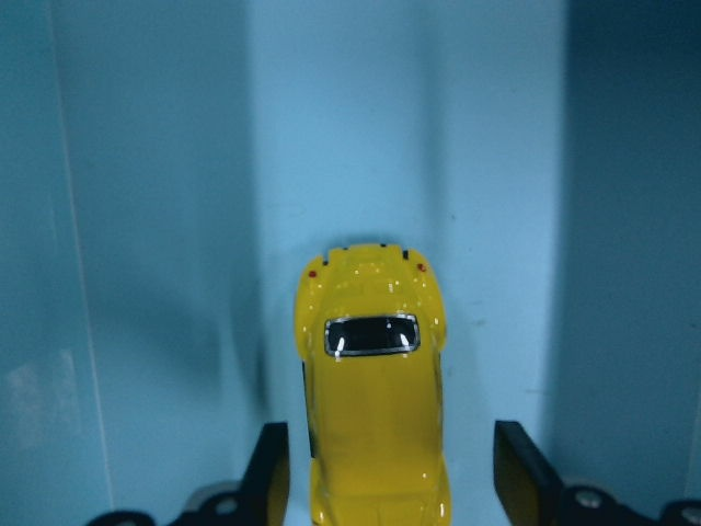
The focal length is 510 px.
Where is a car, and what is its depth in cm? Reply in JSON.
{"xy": [368, 307], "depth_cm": 14.4}
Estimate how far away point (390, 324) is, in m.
0.143
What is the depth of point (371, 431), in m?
0.141
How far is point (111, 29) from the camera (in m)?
0.152
